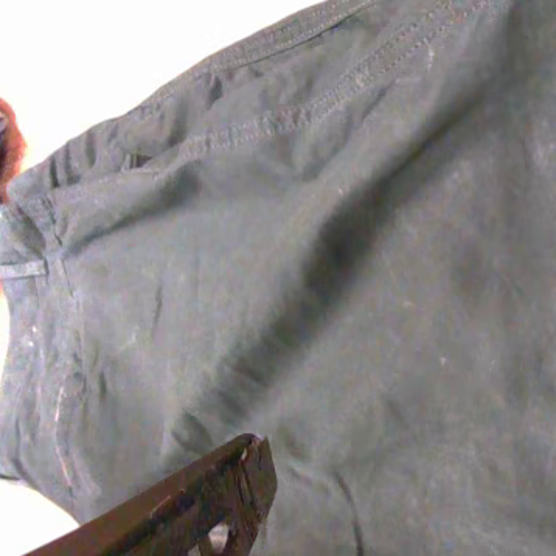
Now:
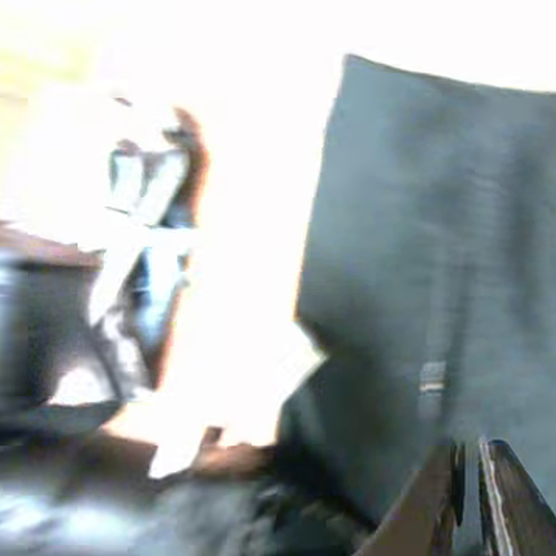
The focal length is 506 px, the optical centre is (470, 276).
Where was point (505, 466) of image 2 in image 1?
on the gripper
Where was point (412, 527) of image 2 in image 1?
on the gripper
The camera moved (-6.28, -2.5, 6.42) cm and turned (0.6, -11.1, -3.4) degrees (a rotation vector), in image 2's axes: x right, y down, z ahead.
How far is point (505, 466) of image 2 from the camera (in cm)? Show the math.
Same point in image 1: it moves with the camera, so can't triangulate
Estimated depth ~ 7.8 cm
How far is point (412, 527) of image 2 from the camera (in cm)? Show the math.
Same point in image 1: it moves with the camera, so can't triangulate
Estimated depth ~ 6.0 cm
